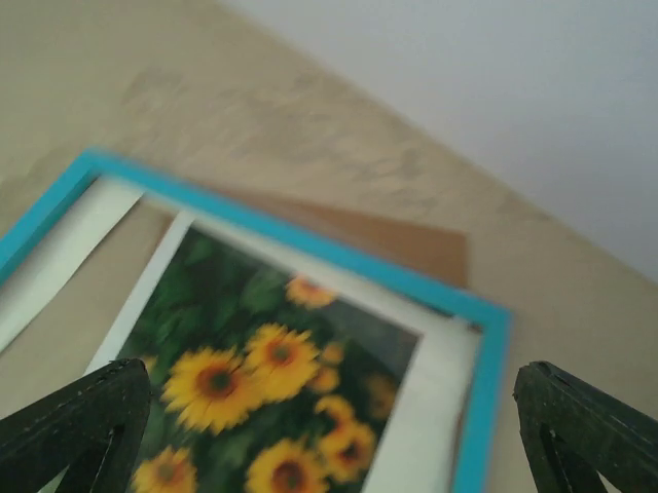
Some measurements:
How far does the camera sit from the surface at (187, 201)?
approximately 41.8 cm
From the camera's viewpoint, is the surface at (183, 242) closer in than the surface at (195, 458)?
no
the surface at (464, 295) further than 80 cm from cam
no
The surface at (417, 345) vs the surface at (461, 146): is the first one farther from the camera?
no
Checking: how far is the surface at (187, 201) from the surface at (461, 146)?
approximately 31.1 cm
